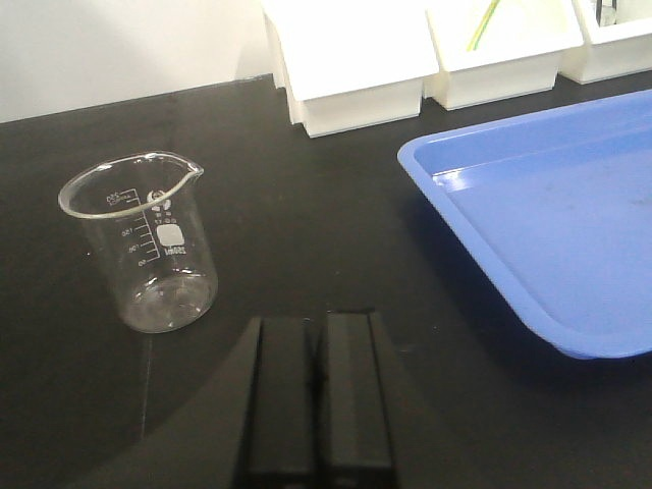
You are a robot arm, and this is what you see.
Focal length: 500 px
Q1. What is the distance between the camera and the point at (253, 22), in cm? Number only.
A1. 72.9

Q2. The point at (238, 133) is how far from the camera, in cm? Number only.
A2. 59.5

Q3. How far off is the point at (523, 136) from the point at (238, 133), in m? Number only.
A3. 0.313

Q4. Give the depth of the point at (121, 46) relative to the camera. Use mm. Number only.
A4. 710

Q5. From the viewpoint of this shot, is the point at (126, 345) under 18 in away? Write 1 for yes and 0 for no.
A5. 1

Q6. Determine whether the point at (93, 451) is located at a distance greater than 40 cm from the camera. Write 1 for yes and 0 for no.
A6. 0

